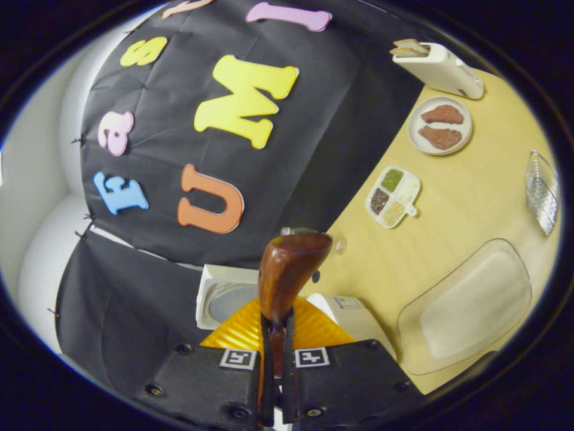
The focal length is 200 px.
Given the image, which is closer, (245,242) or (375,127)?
(375,127)

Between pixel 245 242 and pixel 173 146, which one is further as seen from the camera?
pixel 245 242

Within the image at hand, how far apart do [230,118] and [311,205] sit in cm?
48.0

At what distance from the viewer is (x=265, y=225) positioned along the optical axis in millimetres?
795

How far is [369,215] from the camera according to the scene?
22.18 inches

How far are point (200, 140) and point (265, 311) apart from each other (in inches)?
27.99

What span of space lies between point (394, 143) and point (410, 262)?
0.410m

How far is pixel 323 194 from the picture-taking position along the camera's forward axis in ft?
2.354

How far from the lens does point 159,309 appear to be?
80.5 centimetres

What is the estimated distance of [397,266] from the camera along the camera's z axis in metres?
0.389

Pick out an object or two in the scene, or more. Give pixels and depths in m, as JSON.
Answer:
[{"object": "wooden spoon", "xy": [284, 270], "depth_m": 0.081}]

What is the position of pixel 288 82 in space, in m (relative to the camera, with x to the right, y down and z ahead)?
(0.015, -0.491, 0.483)

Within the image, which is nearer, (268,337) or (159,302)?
(268,337)

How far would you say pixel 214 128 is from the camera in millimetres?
591

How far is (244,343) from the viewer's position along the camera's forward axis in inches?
2.80

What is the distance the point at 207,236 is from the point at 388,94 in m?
0.977

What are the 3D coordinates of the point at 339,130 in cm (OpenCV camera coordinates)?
(18.1, -32.2, 56.9)

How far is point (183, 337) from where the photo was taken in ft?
2.794
